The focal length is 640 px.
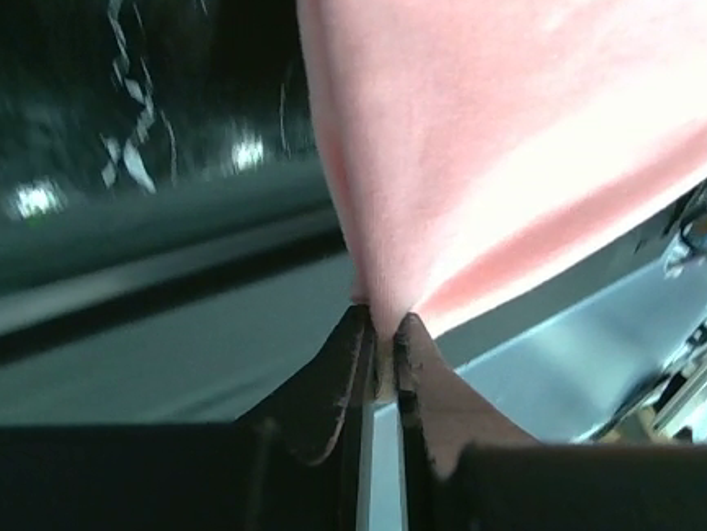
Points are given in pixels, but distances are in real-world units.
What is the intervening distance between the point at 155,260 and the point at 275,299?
4.8 cm

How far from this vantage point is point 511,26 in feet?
0.52

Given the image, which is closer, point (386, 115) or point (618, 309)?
point (386, 115)

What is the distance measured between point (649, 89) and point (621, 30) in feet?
0.10

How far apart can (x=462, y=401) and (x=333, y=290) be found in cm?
13.4

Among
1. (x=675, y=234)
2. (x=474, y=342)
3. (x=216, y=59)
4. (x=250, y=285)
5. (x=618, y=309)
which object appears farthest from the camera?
(x=618, y=309)

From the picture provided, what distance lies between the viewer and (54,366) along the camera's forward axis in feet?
0.55

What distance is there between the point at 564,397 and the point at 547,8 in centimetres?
47.8

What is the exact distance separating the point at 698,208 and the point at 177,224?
0.37m

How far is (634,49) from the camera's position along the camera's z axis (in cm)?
18.9

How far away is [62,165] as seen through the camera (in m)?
0.13

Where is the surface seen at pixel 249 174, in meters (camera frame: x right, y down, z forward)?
(-0.026, -0.023, 0.163)

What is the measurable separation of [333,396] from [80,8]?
0.08 meters

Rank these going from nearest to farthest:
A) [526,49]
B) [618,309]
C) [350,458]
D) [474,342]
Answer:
1. [350,458]
2. [526,49]
3. [474,342]
4. [618,309]

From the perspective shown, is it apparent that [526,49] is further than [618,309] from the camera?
No

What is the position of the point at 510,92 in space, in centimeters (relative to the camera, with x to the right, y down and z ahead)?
(4.2, -4.7, 16.8)

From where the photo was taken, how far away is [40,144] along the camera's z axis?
0.12 meters

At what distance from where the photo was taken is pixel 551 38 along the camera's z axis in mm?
168

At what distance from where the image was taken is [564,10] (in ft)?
0.54

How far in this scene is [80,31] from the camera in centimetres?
11.5

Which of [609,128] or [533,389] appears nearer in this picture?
[609,128]

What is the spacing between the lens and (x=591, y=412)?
2.429ft

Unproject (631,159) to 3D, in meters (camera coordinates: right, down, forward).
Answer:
(0.094, -0.036, 0.209)
